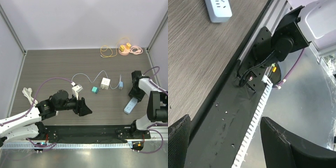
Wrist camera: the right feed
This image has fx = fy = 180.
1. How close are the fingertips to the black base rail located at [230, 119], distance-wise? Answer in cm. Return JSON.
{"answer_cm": 23.6}
